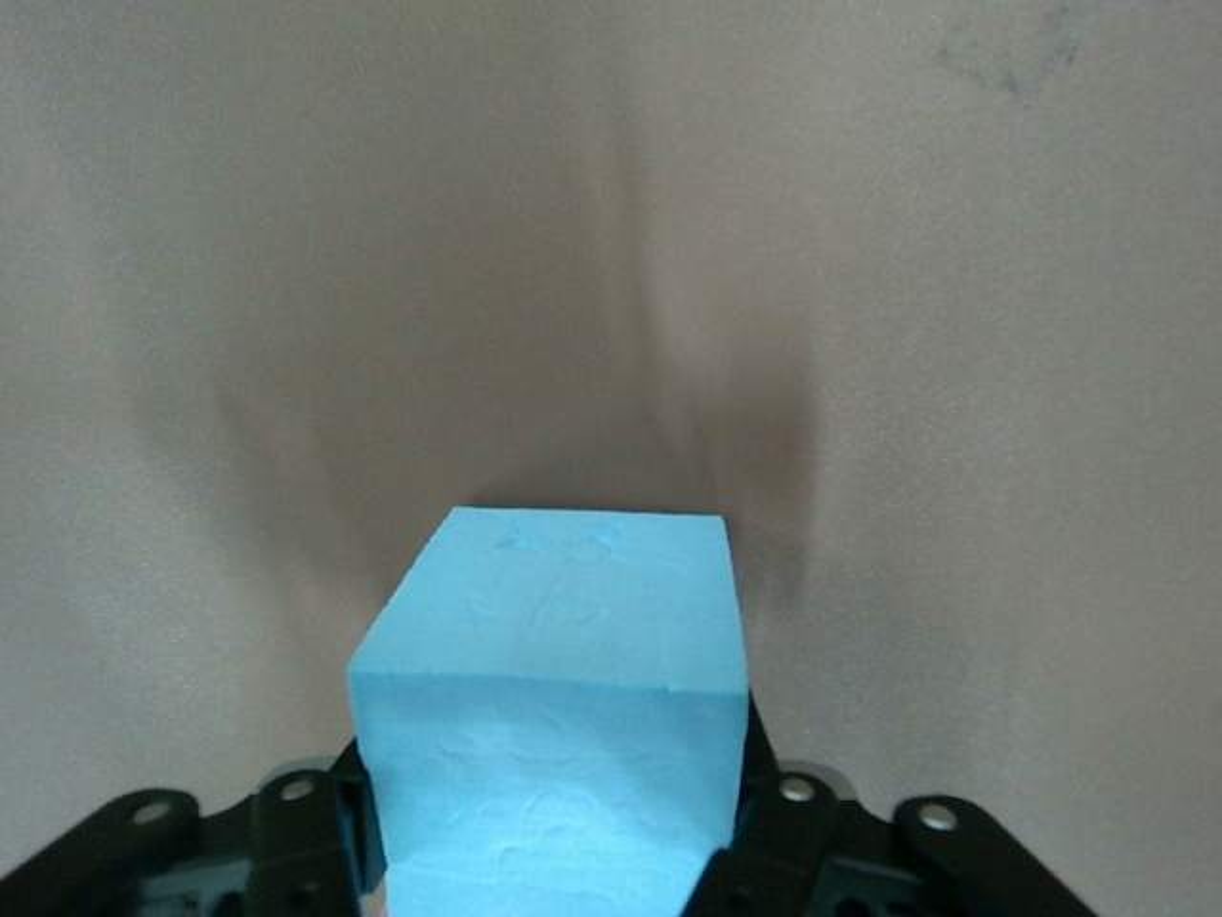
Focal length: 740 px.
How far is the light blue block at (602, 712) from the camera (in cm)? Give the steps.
Actual size: about 5.9 cm
Edge pixels: (354, 712), (745, 712)
Apparent size = 745 - 354 = 391 px
Distance from the camera = focal length * actual size / apparent size = 740 * 5.9 / 391 = 11.2 cm
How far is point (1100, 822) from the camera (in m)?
0.172
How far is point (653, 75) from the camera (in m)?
0.134
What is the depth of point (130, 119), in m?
0.150
